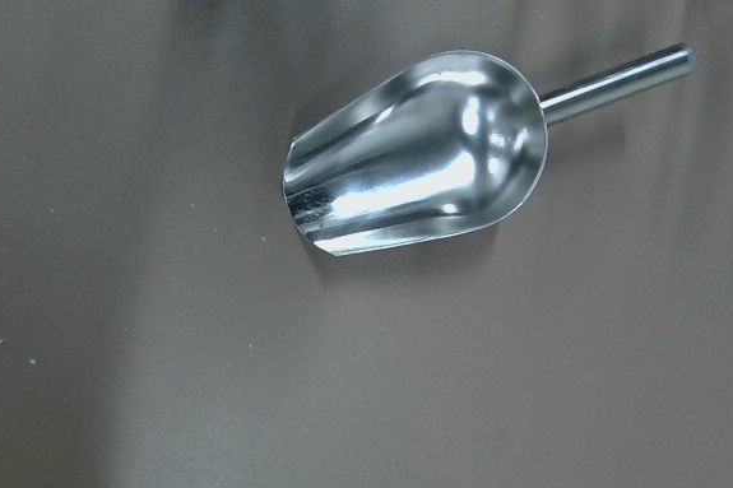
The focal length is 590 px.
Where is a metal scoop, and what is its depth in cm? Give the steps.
Position in the image: (435, 153)
Endpoints: (445, 52), (526, 196)
Span in pixels = √((526 − 445)² + (196 − 52)²) = 165 px
True span ≈ 9.1 cm
Depth = focal length × true span ÷ span in pixels = 590 × 9.1 ÷ 165 = 32.5 cm
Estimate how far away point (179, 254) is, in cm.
33.5
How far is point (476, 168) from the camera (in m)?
0.34
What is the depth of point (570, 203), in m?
0.38
